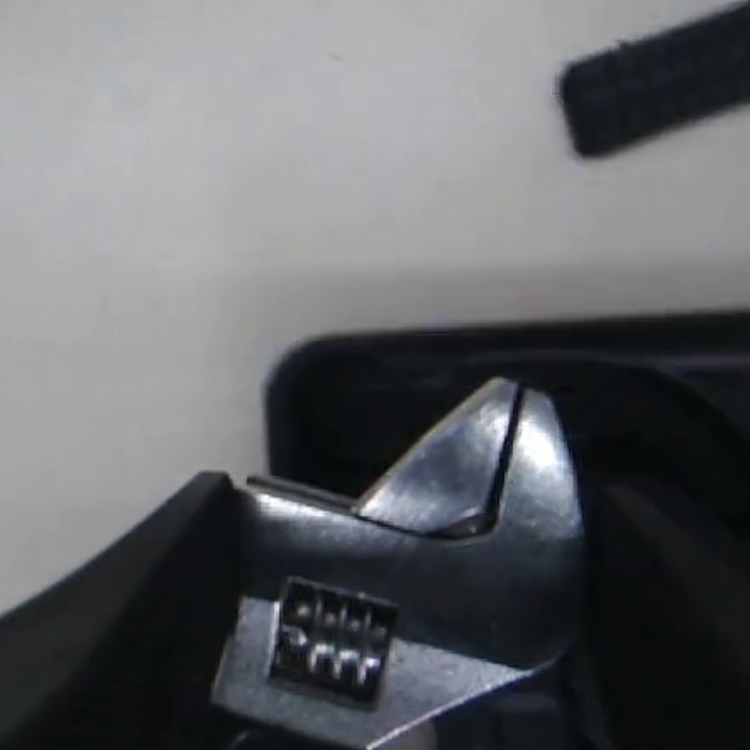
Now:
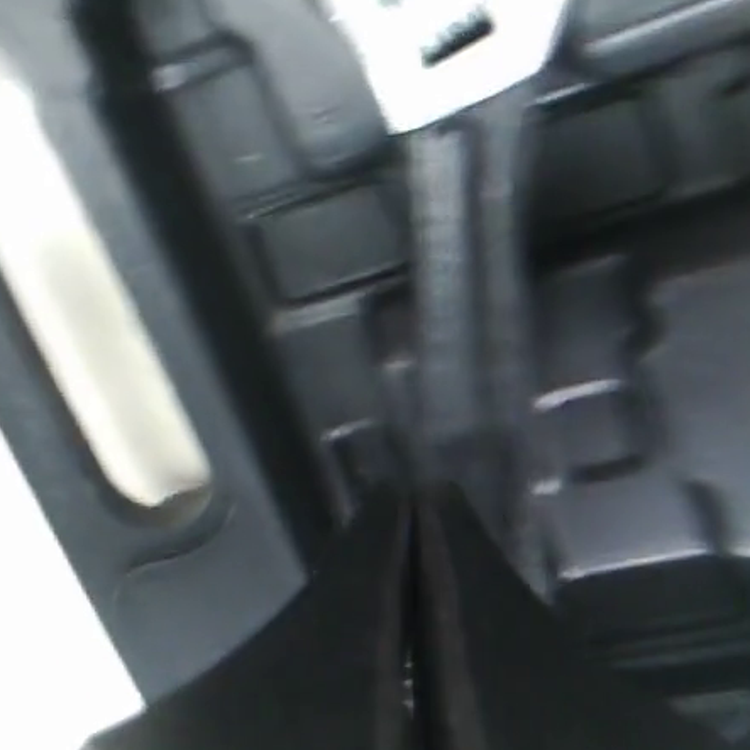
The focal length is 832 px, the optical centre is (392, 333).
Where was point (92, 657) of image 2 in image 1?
out of view
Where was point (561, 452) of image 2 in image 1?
out of view
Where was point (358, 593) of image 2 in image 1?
on the gripper
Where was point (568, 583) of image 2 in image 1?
out of view
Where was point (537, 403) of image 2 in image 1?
out of view
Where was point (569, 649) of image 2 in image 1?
on the gripper
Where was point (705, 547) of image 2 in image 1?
out of view
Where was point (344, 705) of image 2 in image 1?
on the gripper
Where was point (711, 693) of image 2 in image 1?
out of view
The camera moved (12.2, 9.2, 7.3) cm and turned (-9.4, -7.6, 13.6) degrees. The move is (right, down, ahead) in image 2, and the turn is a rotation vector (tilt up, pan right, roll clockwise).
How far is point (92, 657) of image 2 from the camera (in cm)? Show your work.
Match in image 1: out of view, so can't triangulate
Depth by eye ≈ 20.2 cm
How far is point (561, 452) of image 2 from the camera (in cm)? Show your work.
Match in image 1: out of view, so can't triangulate
Depth by eye ≈ 14.8 cm
